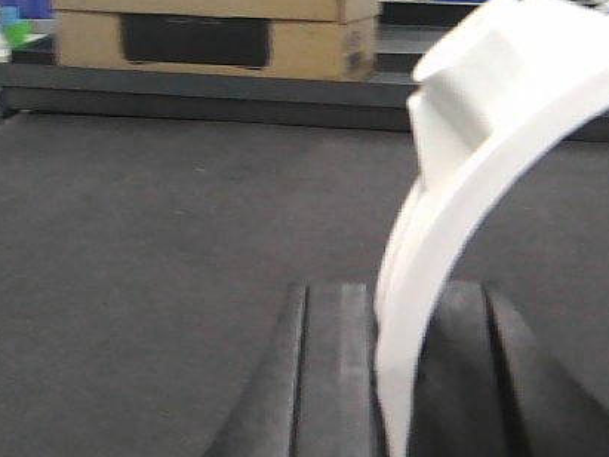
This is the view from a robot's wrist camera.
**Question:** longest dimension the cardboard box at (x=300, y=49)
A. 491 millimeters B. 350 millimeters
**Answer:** A

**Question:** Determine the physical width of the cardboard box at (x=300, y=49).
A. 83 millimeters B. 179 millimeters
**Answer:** A

